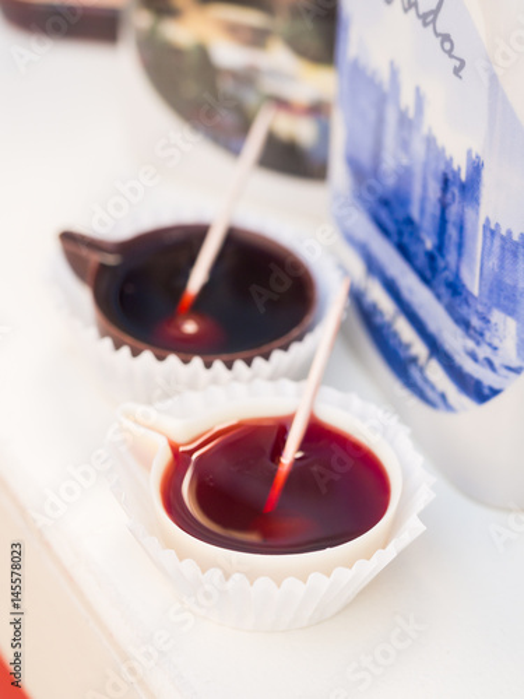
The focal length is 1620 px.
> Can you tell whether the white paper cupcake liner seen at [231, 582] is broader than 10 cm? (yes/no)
no
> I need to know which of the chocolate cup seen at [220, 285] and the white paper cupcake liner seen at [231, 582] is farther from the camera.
the chocolate cup
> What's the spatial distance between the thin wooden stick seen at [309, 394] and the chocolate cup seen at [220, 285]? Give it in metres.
0.045 m
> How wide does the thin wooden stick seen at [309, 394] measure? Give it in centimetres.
0.2 cm
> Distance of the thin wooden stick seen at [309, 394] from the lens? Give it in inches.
11.1 in
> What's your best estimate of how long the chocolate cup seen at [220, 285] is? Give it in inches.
1.9 in
